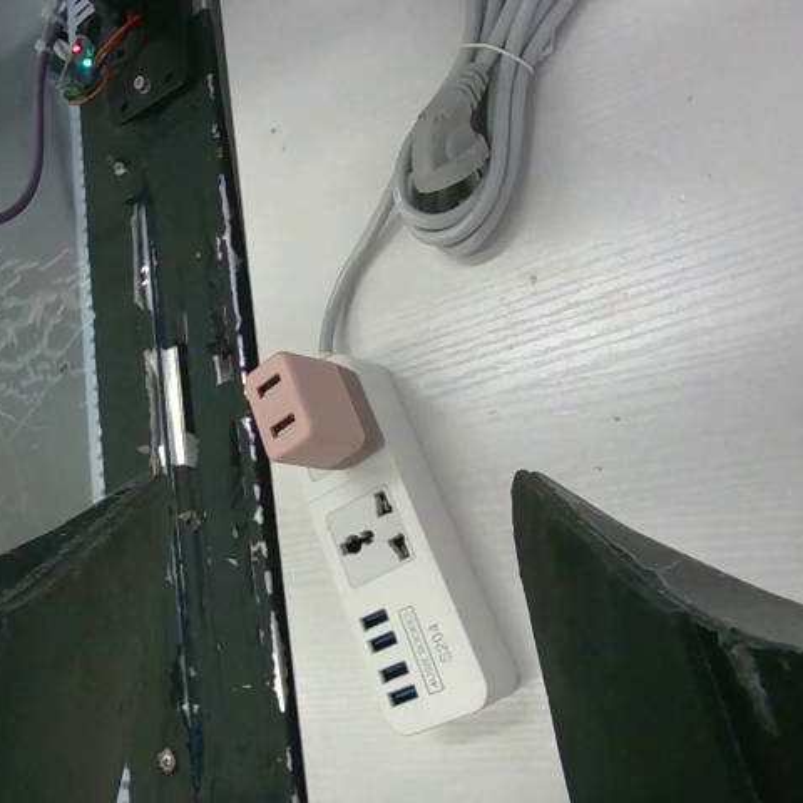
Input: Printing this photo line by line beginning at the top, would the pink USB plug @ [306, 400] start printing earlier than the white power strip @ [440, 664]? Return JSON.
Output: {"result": "yes"}
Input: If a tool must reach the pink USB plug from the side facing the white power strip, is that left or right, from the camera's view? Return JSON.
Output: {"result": "right"}
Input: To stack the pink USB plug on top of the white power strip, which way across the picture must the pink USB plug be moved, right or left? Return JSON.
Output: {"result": "right"}
